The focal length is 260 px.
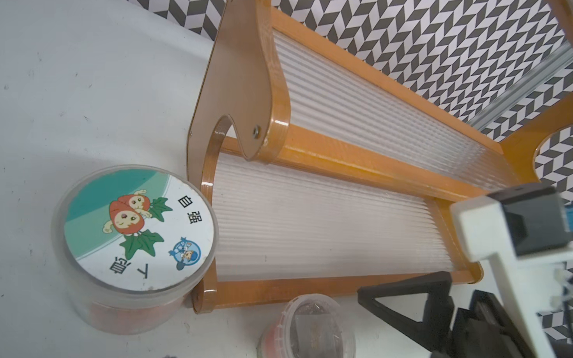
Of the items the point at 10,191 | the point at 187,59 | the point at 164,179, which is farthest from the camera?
the point at 187,59

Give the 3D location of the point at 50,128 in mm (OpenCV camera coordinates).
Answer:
(-217, -42, 249)

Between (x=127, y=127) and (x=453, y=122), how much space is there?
397 millimetres

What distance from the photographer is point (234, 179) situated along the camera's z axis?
12.71 inches

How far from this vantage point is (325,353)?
0.632 ft

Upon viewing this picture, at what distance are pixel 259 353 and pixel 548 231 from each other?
0.213m

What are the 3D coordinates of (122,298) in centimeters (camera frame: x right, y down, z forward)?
(-8.5, 5.9, 13.1)

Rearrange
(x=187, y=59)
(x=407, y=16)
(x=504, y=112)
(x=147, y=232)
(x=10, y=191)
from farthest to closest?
(x=504, y=112), (x=407, y=16), (x=187, y=59), (x=10, y=191), (x=147, y=232)

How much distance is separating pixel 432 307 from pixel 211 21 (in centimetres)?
49.4

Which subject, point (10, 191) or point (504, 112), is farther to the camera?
point (504, 112)

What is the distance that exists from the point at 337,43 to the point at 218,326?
1.665ft

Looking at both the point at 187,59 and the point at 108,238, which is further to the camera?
the point at 187,59

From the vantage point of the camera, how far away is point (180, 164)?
0.299 meters

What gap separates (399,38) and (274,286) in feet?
1.739

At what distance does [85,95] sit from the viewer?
28.9 centimetres

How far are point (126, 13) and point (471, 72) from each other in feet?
2.372

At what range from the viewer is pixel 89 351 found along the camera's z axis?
17.0cm

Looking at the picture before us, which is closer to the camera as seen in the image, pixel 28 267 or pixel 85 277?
pixel 85 277

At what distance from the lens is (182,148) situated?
12.33 inches

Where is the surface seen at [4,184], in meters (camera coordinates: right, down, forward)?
(-0.218, 0.005, 0.204)

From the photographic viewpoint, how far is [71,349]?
16.7 centimetres

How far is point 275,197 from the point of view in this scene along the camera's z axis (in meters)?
0.342

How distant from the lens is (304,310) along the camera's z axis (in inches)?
8.03
